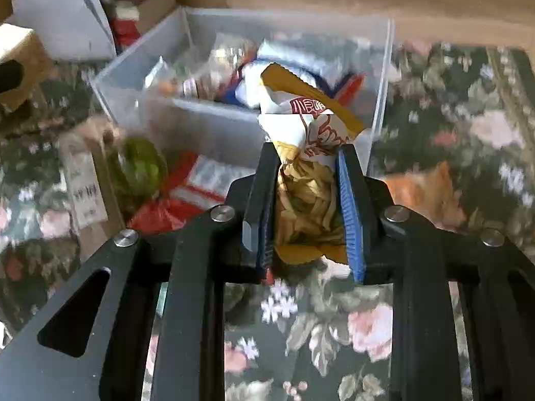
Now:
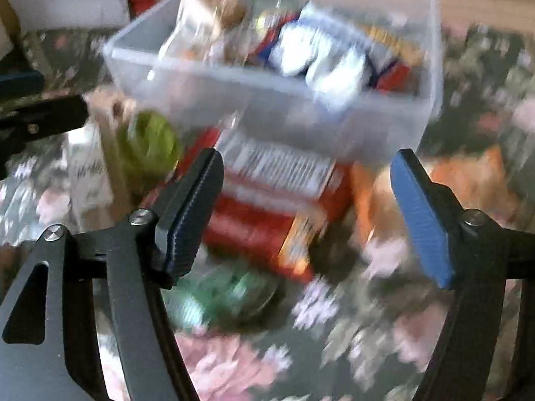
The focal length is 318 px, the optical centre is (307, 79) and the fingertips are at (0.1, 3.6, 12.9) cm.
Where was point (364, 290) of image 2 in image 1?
[321, 290]
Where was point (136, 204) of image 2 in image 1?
[127, 220]
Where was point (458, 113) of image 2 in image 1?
[416, 131]
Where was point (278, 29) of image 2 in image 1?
[240, 69]
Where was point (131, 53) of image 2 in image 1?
[117, 85]
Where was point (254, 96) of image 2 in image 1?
[225, 126]
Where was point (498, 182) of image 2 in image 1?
[447, 193]
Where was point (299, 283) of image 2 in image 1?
[264, 285]
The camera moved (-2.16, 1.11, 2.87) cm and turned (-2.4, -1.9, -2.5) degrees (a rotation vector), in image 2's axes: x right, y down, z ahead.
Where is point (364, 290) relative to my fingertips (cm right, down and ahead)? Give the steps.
In image 1: (321, 290)
Lens distortion: too large to triangulate
Depth: about 13.8 cm
Right of the camera: about 3.0 cm
Down from the camera: about 11.1 cm
Offset = (right, down, depth) - fingertips = (3.0, 11.1, 13.8) - (0.1, 3.6, 12.9) = (2.9, 7.5, 0.9) cm
Is that point where the fingertips would close? no
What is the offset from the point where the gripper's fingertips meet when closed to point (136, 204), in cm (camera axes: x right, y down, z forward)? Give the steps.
In image 1: (127, 220)
Lens distortion: too large to triangulate
Depth: about 17.7 cm
Right of the camera: about -11.4 cm
Down from the camera: about 8.3 cm
Offset = (right, down, depth) - fingertips = (-11.4, 8.3, 17.7) - (0.1, 3.6, 12.9) = (-11.5, 4.7, 4.8) cm
Is that point where the fingertips would close? no
